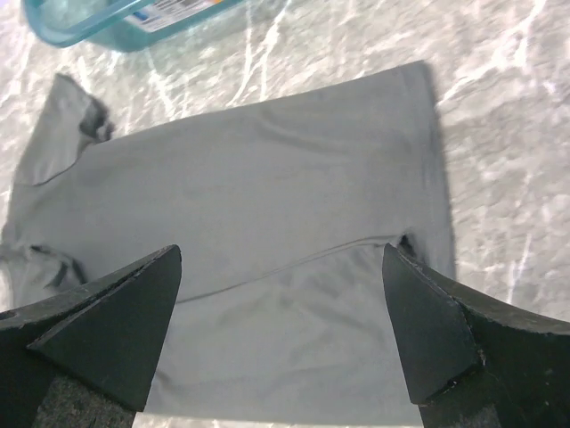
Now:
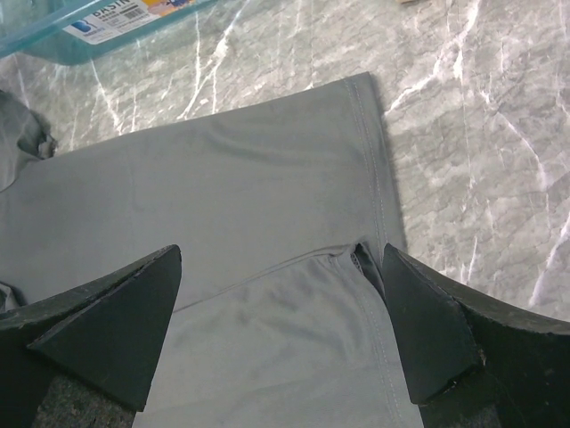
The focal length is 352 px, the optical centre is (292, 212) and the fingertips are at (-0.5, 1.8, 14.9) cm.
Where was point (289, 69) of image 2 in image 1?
[339, 56]
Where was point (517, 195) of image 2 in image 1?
out of view
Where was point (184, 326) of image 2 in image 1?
[228, 306]
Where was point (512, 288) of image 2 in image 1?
[566, 289]
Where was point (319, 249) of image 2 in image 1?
[364, 238]
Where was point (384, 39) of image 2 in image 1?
[440, 26]
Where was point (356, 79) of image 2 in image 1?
[409, 68]
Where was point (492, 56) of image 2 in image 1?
[560, 43]
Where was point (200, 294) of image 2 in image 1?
[244, 276]
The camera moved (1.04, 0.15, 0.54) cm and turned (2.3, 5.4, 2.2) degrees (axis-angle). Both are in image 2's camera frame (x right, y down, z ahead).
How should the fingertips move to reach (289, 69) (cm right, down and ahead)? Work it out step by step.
Match in image 1: (339, 56)
Lens distortion: small, but there's too little parallax to triangulate reliably
Depth by eye ≈ 31.7 cm
Right of the camera = (x − centre x) × depth / focal length = (289 − 292) × 31.7 / 352 = -0.3 cm
Down from the camera = (y − centre y) × depth / focal length = (69 − 212) × 31.7 / 352 = -12.9 cm
From the fingertips = (right, down, depth) − fingertips = (-0.3, -12.9, 31.7) − (-0.5, 1.8, 14.9) = (0.2, -14.7, 16.8) cm
Would the fingertips close on that exact spot? no
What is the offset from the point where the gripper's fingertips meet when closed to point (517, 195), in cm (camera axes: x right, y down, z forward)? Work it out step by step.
Match in image 1: out of view, so can't triangulate
Depth by eye ≈ 25.1 cm
Right of the camera ≈ 16.3 cm
Down from the camera ≈ -1.2 cm
From the fingertips = (right, down, depth) − fingertips = (16.3, -1.2, 25.1) − (-0.5, 1.8, 14.9) = (16.8, -3.0, 10.2) cm
Would the fingertips close on that exact spot? no
